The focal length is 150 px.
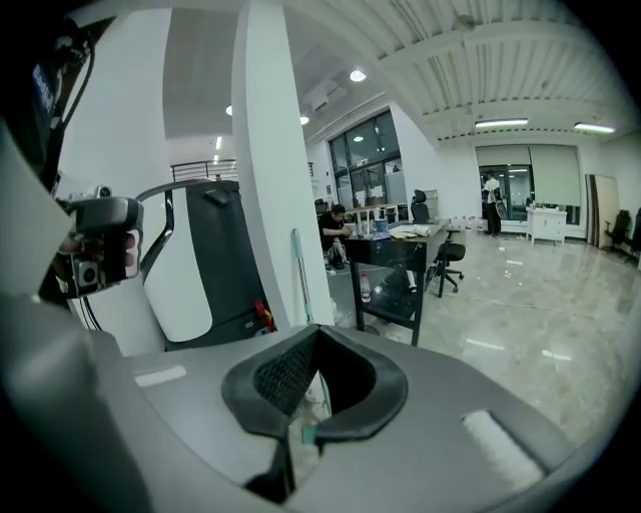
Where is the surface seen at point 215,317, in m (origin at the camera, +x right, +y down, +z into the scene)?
(-0.568, 0.369, 0.683)

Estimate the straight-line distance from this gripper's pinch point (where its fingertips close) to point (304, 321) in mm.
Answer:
517

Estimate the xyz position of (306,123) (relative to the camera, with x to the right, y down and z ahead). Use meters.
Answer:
(-0.609, -5.620, 5.623)

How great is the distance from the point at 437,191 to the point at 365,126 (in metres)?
4.08

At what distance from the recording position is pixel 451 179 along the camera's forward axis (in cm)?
347.1

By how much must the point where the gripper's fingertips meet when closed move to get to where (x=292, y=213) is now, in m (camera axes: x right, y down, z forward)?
(-0.087, -0.173, 0.395)

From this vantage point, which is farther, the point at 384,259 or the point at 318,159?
the point at 318,159

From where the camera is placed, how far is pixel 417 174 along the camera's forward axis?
4.20m

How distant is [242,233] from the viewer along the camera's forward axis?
2.641ft

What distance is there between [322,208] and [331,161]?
372.6 centimetres

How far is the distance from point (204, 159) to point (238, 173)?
6656mm

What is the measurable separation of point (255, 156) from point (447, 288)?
2.20 metres

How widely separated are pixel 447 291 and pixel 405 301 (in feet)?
3.29

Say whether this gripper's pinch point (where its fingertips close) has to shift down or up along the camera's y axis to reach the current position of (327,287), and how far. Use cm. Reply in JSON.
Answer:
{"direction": "down", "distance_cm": 10.9}

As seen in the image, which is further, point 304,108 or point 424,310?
point 304,108

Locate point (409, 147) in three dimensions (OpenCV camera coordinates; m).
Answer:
(2.964, -3.393, 4.076)

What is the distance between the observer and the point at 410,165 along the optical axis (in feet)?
14.01

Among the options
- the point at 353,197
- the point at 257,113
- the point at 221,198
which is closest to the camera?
the point at 257,113

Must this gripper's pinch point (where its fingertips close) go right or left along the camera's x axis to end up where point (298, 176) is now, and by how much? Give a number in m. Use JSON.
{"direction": "left", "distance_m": 0.069}

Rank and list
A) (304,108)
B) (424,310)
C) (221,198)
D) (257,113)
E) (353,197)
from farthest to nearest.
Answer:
(353,197)
(304,108)
(424,310)
(221,198)
(257,113)

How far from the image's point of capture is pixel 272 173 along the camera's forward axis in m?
0.44

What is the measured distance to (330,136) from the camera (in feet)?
20.66

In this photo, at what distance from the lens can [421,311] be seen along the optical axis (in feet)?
2.31

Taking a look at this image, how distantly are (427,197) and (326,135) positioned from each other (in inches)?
216.58

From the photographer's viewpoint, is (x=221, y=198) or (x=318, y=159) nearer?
(x=221, y=198)

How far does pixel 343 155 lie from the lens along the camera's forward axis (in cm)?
656.6

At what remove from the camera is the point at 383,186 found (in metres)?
5.59
